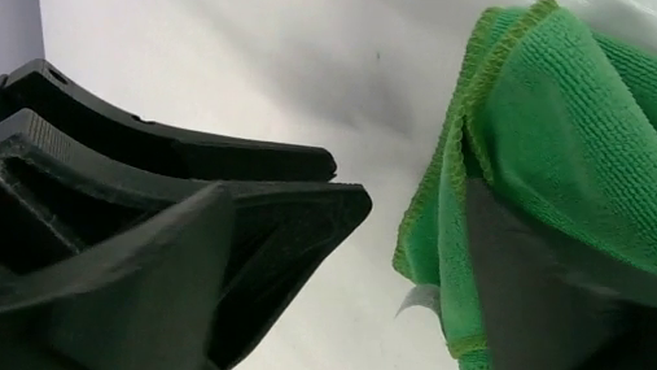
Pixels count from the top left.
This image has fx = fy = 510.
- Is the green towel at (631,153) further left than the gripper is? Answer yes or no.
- No
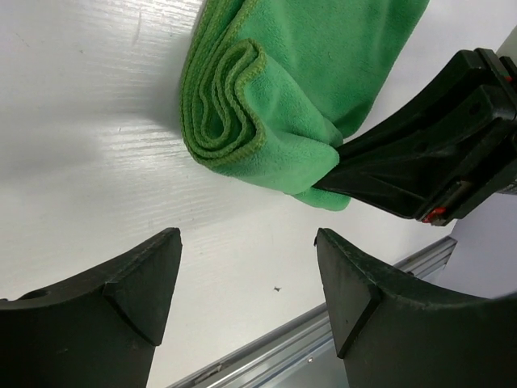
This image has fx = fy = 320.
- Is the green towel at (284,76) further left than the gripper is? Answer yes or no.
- No
